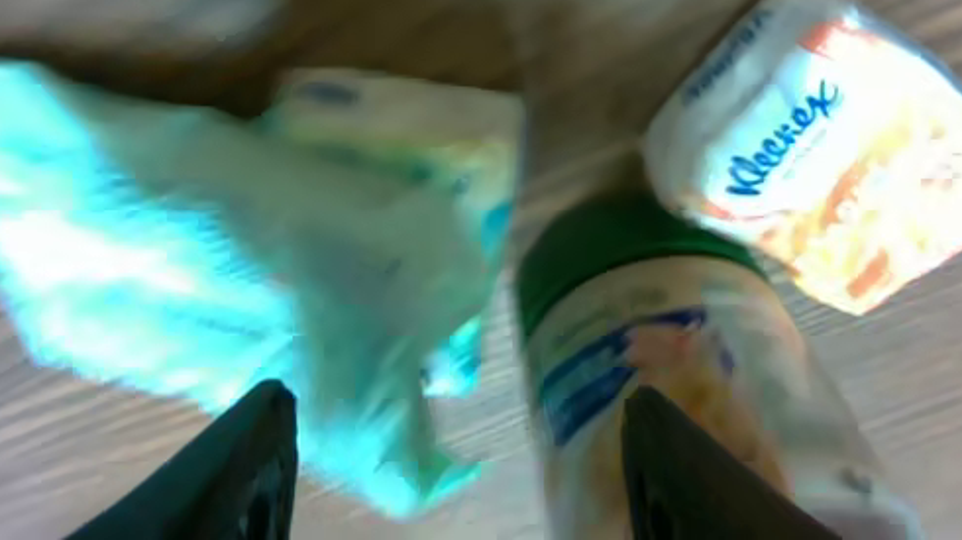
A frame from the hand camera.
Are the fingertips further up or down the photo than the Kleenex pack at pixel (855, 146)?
down

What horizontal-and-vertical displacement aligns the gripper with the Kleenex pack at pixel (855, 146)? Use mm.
right: 76 millimeters, then up: 25 millimeters

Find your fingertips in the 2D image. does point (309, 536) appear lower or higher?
lower

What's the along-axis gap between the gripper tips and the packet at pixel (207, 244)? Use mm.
28 millimeters

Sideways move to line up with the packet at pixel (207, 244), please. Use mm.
left: 48 millimeters

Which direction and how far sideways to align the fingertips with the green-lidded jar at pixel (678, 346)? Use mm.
right: 40 millimeters

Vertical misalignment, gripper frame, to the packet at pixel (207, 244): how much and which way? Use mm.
up: 14 millimeters

